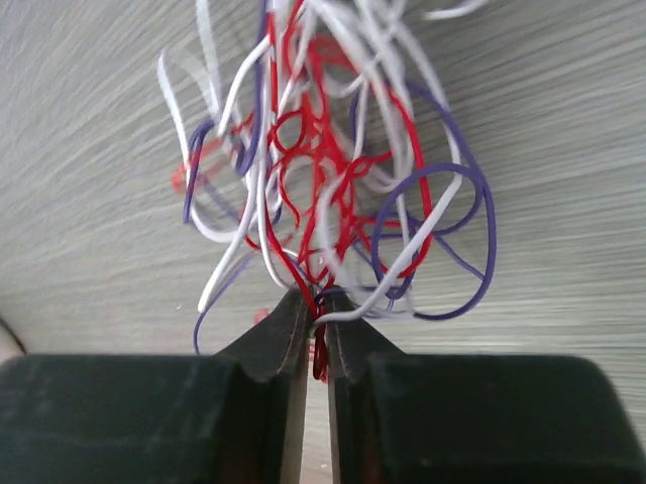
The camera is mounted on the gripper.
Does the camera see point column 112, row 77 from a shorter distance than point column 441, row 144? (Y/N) N
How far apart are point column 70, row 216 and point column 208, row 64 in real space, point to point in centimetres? ~17.9 centimeters
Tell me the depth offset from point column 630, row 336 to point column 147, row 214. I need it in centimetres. Around 9.2 centimeters, I think.
